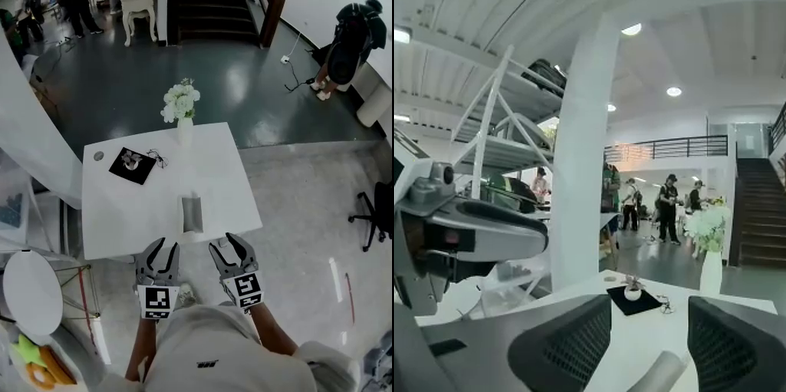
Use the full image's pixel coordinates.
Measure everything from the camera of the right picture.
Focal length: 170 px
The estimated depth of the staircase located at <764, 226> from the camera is 6.4 feet.
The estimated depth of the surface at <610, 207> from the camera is 6.6 feet.
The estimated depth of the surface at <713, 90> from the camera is 15.7 feet.
